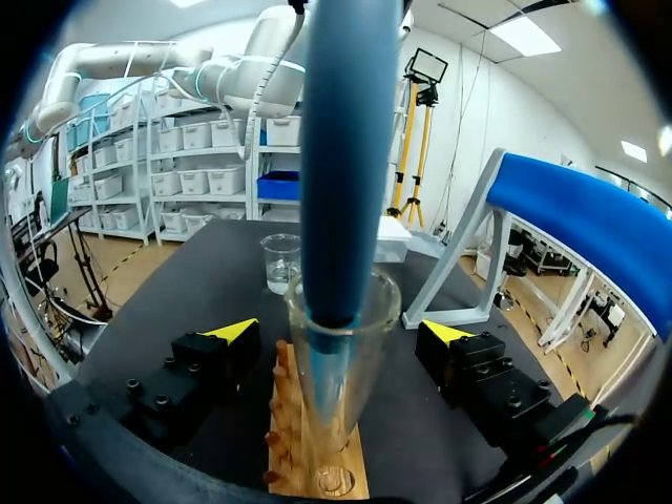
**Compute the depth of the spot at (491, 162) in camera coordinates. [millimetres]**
209 mm

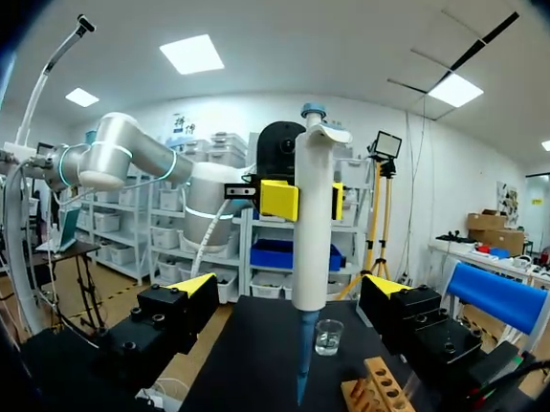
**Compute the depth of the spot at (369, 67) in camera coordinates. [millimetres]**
1589 mm

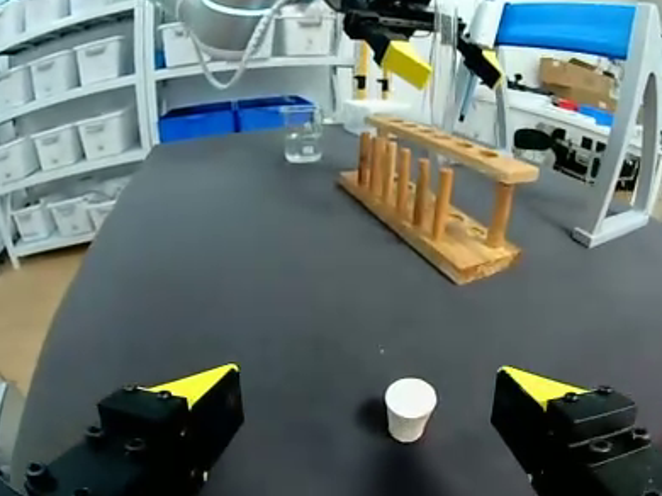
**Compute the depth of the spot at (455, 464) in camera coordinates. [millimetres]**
130 mm

